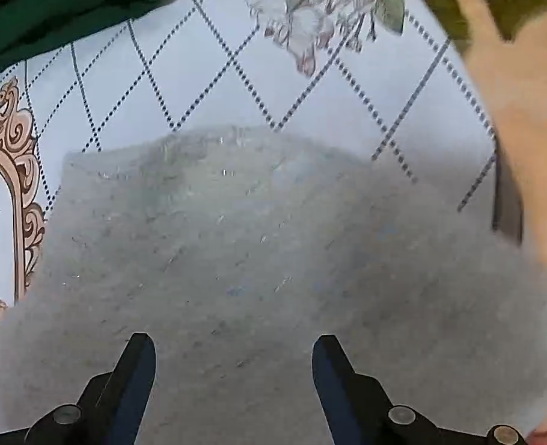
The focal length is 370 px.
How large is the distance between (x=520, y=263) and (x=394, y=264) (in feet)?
0.270

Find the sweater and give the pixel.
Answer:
(266, 248)

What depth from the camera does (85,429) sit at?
0.069 metres

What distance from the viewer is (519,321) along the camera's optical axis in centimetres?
17.6

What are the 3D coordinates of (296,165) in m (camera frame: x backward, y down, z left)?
(-0.216, -0.033, -0.014)

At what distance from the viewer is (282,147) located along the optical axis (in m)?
0.219

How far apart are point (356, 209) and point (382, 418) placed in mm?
142

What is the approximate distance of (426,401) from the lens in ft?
0.574

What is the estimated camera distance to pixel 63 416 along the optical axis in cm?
6.9

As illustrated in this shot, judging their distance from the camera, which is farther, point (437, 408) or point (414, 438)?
point (437, 408)

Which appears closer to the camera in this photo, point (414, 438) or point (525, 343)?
point (414, 438)

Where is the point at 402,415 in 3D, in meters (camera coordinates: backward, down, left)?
(-0.077, 0.045, -0.032)

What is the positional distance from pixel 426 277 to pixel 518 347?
0.244 ft

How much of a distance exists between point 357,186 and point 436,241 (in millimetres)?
55

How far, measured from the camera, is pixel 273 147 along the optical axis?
0.220 m

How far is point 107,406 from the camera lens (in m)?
0.078

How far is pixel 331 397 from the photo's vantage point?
0.098 meters
